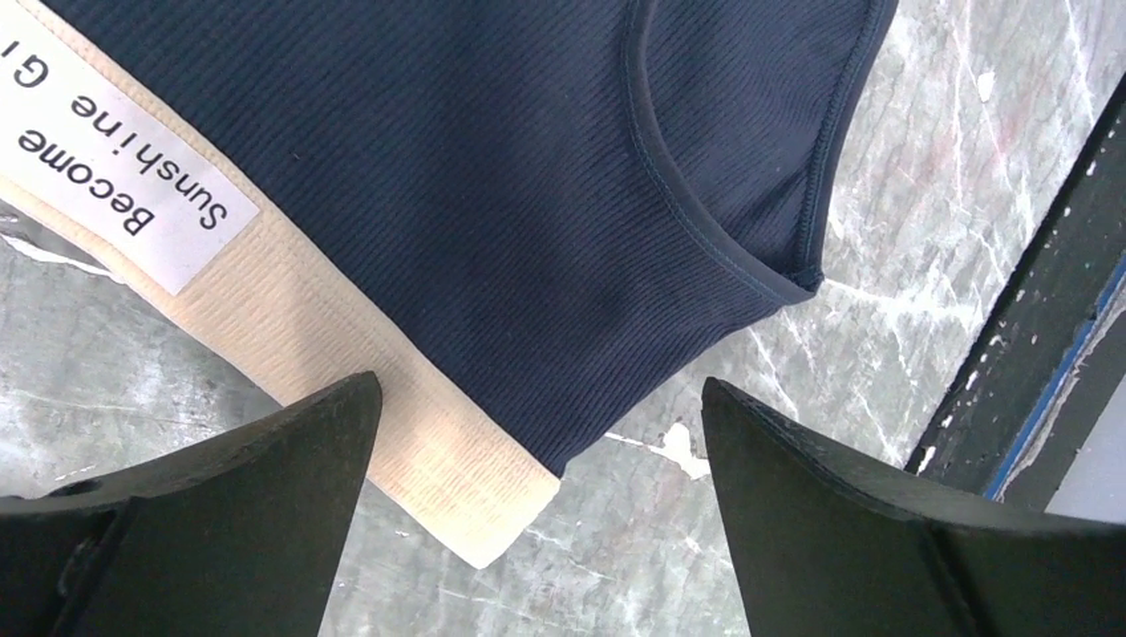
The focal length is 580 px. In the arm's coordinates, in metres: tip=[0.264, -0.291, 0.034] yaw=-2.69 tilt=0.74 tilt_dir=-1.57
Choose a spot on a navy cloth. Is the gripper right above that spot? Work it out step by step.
Navy cloth: pixel (549, 165)
Where the gripper would land: (519, 370)
Offset right in the picture ≈ 0.008 m
Offset up in the picture ≈ 0.057 m
Picture right, in the arm's axes = (cos(yaw), sin(yaw)) = (cos(-2.69), sin(-2.69)) = (-0.900, -0.436)
Picture up, in the arm's axes = (-sin(yaw), cos(yaw)) = (0.436, -0.900)
Move = offset right × picture right + offset up × picture up = 0.008 × (-0.900, -0.436) + 0.057 × (0.436, -0.900) = (0.018, -0.055) m
Goal = tip + move = (0.264, -0.291) + (0.018, -0.055) = (0.282, -0.346) m
Distance to move = √(0.018² + (-0.055)²) = 0.058 m
Lined up (within 0.02 m)? 0.058 ≥ 0.02, so no
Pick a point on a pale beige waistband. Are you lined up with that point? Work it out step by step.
Pale beige waistband: pixel (271, 305)
Where the gripper would land: (519, 370)
Offset right in the picture ≈ -0.062 m
Offset up in the picture ≈ 0.023 m
Picture right, in the arm's axes = (cos(yaw), sin(yaw)) = (cos(-2.69), sin(-2.69)) = (-0.900, -0.436)
Picture up, in the arm's axes = (-sin(yaw), cos(yaw)) = (0.436, -0.900)
Move = offset right × picture right + offset up × picture up = -0.062 × (-0.900, -0.436) + 0.023 × (0.436, -0.900) = (0.066, 0.006) m
Goal = tip + move = (0.264, -0.291) + (0.066, 0.006) = (0.330, -0.285) m
Distance to move = √(0.066² + 0.006²) = 0.066 m
Lined up (within 0.02 m)? 0.066 ≥ 0.02, so no
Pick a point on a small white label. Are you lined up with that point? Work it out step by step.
Small white label: pixel (92, 155)
Where the gripper would land: (519, 370)
Offset right in the picture ≈ -0.093 m
Offset up in the picture ≈ 0.057 m
Picture right, in the arm's axes = (cos(yaw), sin(yaw)) = (cos(-2.69), sin(-2.69)) = (-0.900, -0.436)
Picture up, in the arm's axes = (-sin(yaw), cos(yaw)) = (0.436, -0.900)
Move = offset right × picture right + offset up × picture up = -0.093 × (-0.900, -0.436) + 0.057 × (0.436, -0.900) = (0.109, -0.011) m
Goal = tip + move = (0.264, -0.291) + (0.109, -0.011) = (0.373, -0.302) m
Distance to move = √(0.109² + (-0.011)²) = 0.110 m
Lined up (within 0.02 m)? 0.110 ≥ 0.02, so no
